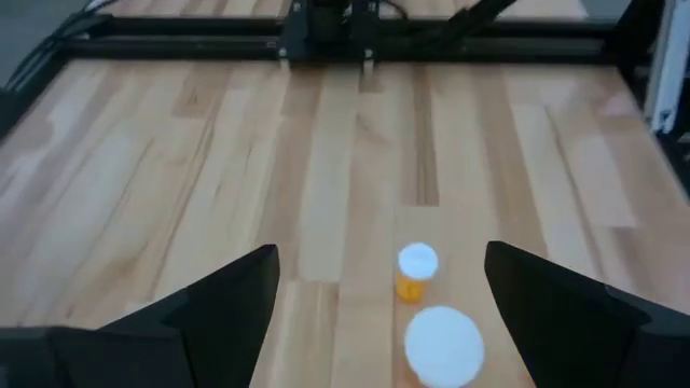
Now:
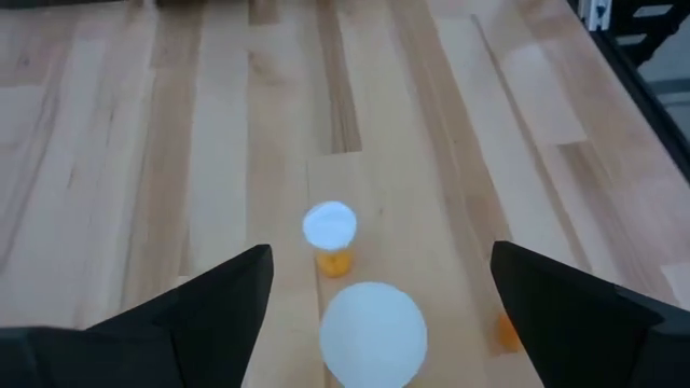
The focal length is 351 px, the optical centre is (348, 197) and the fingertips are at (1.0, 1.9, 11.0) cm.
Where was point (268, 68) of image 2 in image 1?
[371, 128]
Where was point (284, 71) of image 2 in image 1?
[382, 132]
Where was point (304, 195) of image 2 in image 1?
[391, 234]
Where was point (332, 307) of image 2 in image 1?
[413, 324]
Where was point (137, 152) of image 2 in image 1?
[266, 178]
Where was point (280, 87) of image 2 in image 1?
[379, 145]
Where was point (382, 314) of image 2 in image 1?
[452, 331]
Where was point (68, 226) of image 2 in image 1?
[212, 228]
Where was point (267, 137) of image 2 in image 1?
[366, 183]
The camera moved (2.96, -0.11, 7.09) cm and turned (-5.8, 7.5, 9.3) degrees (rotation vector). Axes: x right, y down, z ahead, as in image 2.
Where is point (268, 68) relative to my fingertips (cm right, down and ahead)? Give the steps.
Same point in image 1: (371, 128)
Lens distortion: small
Corrected for the turn = (371, 128) rotated by (5.8, -7.5, -9.3) degrees = (310, 91)
Parallax in x = 310 − 268 = 42 px
Pixels from centre = 310 − 348 = -38 px
Depth = (focal length × move right − pixels from centre × move ahead) ÷ parallax = (351 × 2.96 − (-38) × 7.09) ÷ 42 = (1038.96 − (-269.42)) ÷ 42 = 1308.38 ÷ 42 = 31.2 cm
Right of the camera = (x − centre x) × depth ÷ focal length = (268 − 348) × 31.2 ÷ 351 = -7.1 cm
Down from the camera = (y − centre y) × depth ÷ focal length = (68 − 197) × 31.2 ÷ 351 = -11.5 cm
From the fingertips = (right, down, depth) − fingertips = (-7.1, -11.5, 31.2) − (1.0, 1.9, 11.0) = (-8.1, -13.4, 20.2) cm
Would the fingertips close on that exact spot? no
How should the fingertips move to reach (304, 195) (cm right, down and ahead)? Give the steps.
Same point in image 1: (391, 234)
Lens distortion: small
Corrected for the turn = (391, 234) rotated by (5.8, -7.5, -9.3) degrees = (347, 195)
Parallax in x = 347 − 304 = 43 px
Pixels from centre = 347 − 348 = -1 px
Depth = (focal length × move right − pixels from centre × move ahead) ÷ parallax = (351 × 2.96 − (-1) × 7.09) ÷ 43 = (1038.96 − (-7.09)) ÷ 43 = 1046.05 ÷ 43 = 24.3 cm
Right of the camera = (x − centre x) × depth ÷ focal length = (304 − 348) × 24.3 ÷ 351 = -3.0 cm
Down from the camera = (y − centre y) × depth ÷ focal length = (195 − 197) × 24.3 ÷ 351 = -0.1 cm
From the fingertips = (right, down, depth) − fingertips = (-3.0, -0.1, 24.3) − (1.0, 1.9, 11.0) = (-4.0, -2.0, 13.3) cm
Would the fingertips close on that exact spot? no
